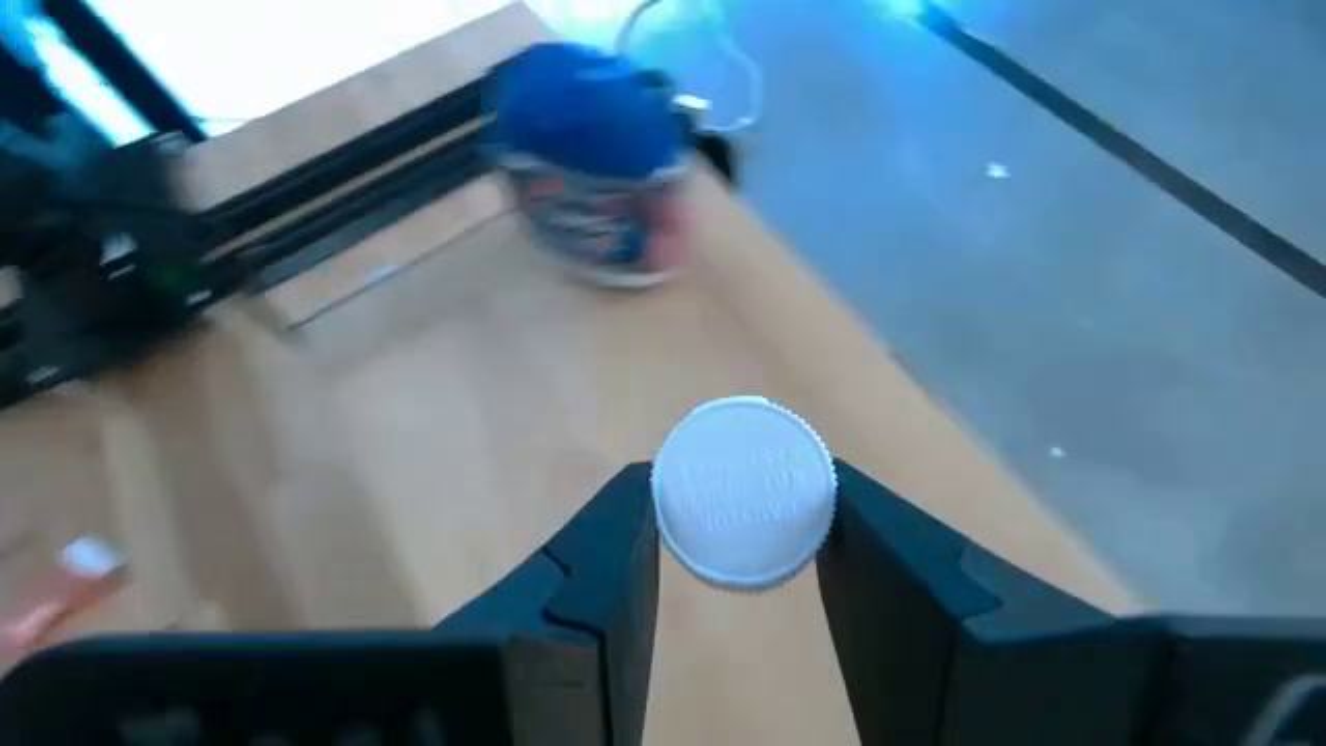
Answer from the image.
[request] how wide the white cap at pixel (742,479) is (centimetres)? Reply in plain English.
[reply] That'd be about 2.5 cm.
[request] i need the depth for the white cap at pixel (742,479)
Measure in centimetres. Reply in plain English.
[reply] That's 9.4 cm.
